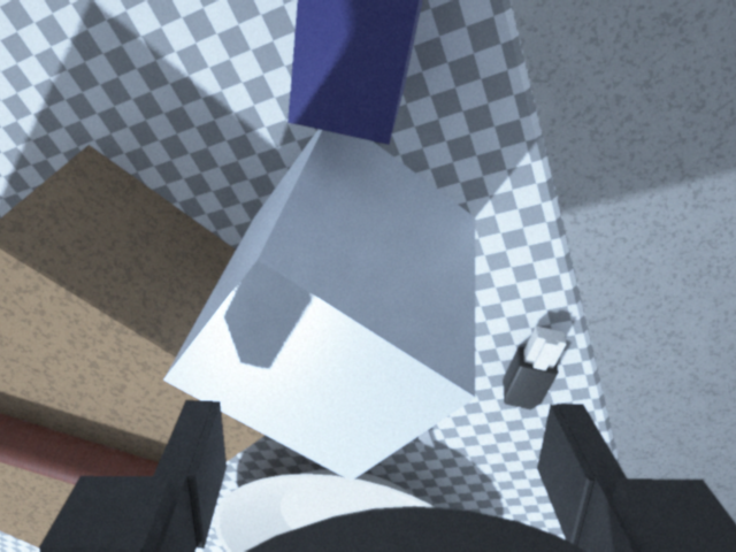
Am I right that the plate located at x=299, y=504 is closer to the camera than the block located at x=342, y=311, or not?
nope
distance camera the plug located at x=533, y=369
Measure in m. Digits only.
0.23
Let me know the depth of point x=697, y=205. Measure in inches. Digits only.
41
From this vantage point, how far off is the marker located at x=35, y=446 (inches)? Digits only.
8
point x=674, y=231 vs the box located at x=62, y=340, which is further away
point x=674, y=231
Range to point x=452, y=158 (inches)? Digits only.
8
